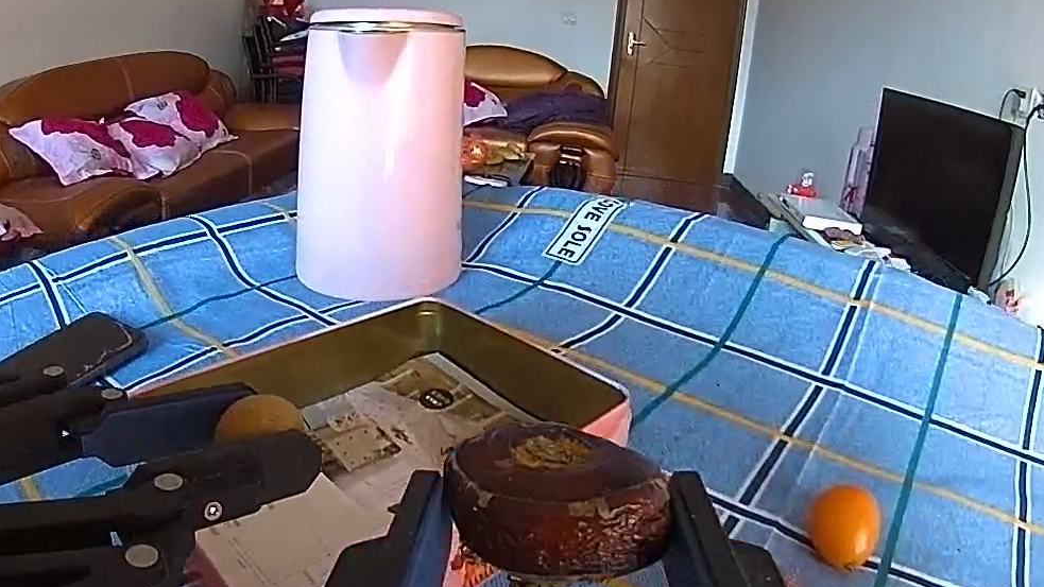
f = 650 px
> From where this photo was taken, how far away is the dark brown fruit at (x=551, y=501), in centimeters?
10.0 centimeters
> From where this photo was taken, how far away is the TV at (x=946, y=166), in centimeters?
157.0 centimeters
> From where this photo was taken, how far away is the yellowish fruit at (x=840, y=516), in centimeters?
26.3 centimeters
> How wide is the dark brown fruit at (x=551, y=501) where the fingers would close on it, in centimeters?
3.6 centimeters
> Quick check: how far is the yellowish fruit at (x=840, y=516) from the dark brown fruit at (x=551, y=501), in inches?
8.5 inches
